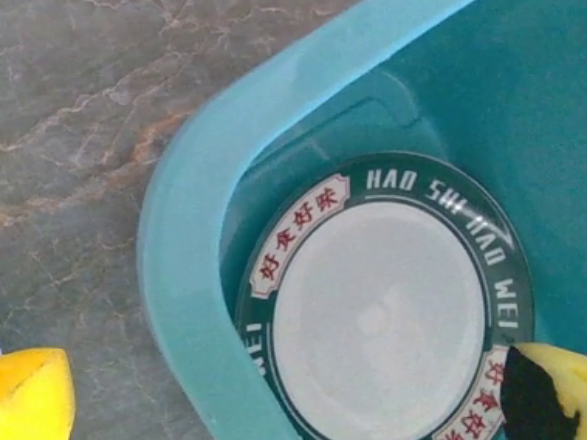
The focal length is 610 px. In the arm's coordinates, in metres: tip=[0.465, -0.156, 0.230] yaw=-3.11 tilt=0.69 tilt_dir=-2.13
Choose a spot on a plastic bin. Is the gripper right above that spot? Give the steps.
Plastic bin: pixel (581, 56)
Spot straight below the gripper: (213, 339)
Offset right in the picture ≈ 0.187 m
Offset up in the picture ≈ 0.092 m
Picture right, in the arm's axes = (cos(yaw), sin(yaw)) = (cos(-3.11), sin(-3.11)) = (-1.000, -0.032)
Picture up, in the arm's axes = (-sin(yaw), cos(yaw)) = (0.032, -1.000)
Move = offset right × picture right + offset up × picture up = 0.187 × (-1.000, -0.032) + 0.092 × (0.032, -1.000) = (-0.184, -0.098) m
Goal = tip + move = (0.465, -0.156) + (-0.184, -0.098) = (0.281, -0.254) m
Distance to move = √((-0.184)² + (-0.098)²) = 0.208 m
Lined up (within 0.02 m)? 0.208 ≥ 0.02, so no
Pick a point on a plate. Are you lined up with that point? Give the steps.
Plate: pixel (381, 309)
Spot straight below the gripper: (213, 339)
Offset right in the picture ≈ 0.142 m
Offset up in the picture ≈ -0.024 m (as if seen from straight overhead; perspective puts the point's pixel above the landing spot)
Picture right, in the arm's axes = (cos(yaw), sin(yaw)) = (cos(-3.11), sin(-3.11)) = (-1.000, -0.032)
Picture up, in the arm's axes = (-sin(yaw), cos(yaw)) = (0.032, -1.000)
Move = offset right × picture right + offset up × picture up = 0.142 × (-1.000, -0.032) + (-0.024) × (0.032, -1.000) = (-0.143, 0.019) m
Goal = tip + move = (0.465, -0.156) + (-0.143, 0.019) = (0.322, -0.137) m
Distance to move = √((-0.143)² + 0.019²) = 0.144 m
Lined up (within 0.02 m)? 0.144 ≥ 0.02, so no
